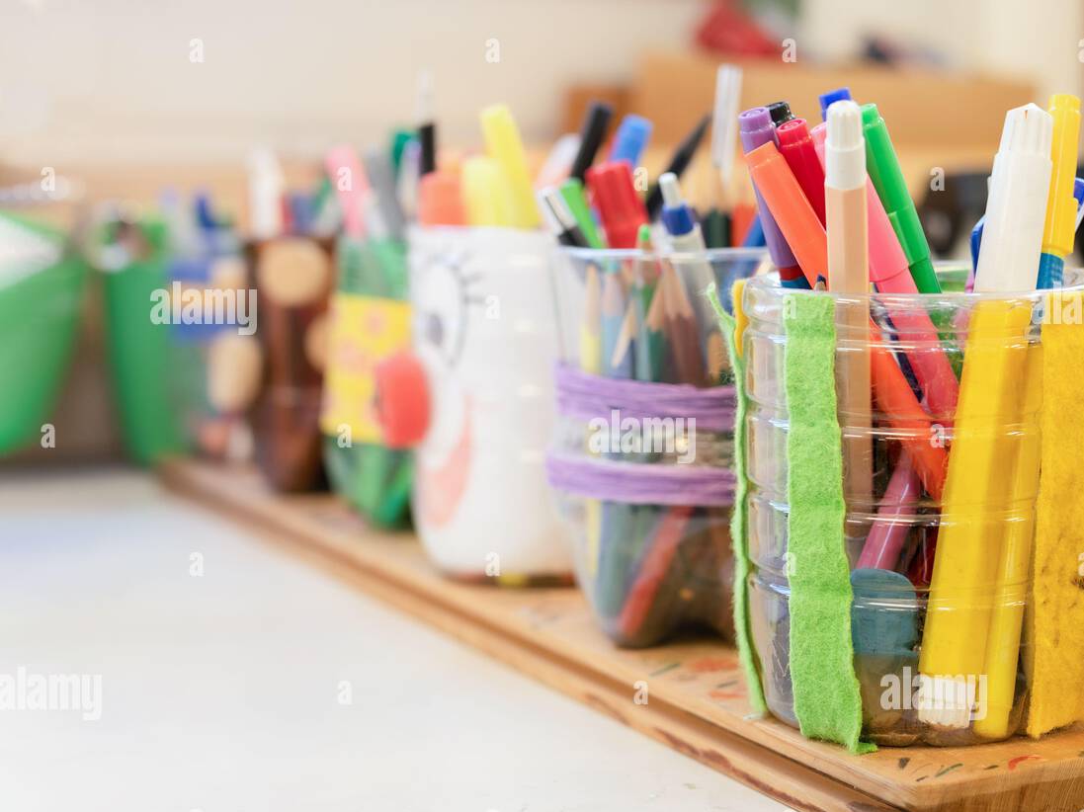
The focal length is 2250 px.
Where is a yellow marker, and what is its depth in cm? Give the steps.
Pixel: (972, 514)
Opposite edges: (946, 726), (1003, 302)
Size in the image = √((1003 − 946)² + (726 − 302)²) = 428 px
True size ≈ 10.3 cm
Depth = focal length × true size ÷ size in the image = 2250 × 10.3 ÷ 428 = 54.1 cm
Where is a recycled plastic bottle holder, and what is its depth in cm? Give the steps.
Pixel: (894, 521)
Opposite edges: (872, 740), (875, 297)
Size in the image = √((875 − 872)² + (740 − 297)²) = 443 px
True size ≈ 10.8 cm
Depth = focal length × true size ÷ size in the image = 2250 × 10.8 ÷ 443 = 54.9 cm
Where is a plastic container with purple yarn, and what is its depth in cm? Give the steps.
Pixel: (647, 437)
Opposite edges: (640, 252), (655, 641)
Size in the image = √((655 − 640)² + (641 − 252)²) = 389 px
True size ≈ 11.4 cm
Depth = focal length × true size ÷ size in the image = 2250 × 11.4 ÷ 389 = 65.9 cm
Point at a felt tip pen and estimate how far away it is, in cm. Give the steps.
Pixel: (846, 270)
Opposite edges: (834, 108), (865, 505)
Size in the image = √((865 − 834)² + (505 − 108)²) = 398 px
True size ≈ 9.5 cm
Depth = focal length × true size ÷ size in the image = 2250 × 9.5 ÷ 398 = 53.7 cm
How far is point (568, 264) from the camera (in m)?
0.676
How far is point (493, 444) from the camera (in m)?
0.754
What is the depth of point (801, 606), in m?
0.550
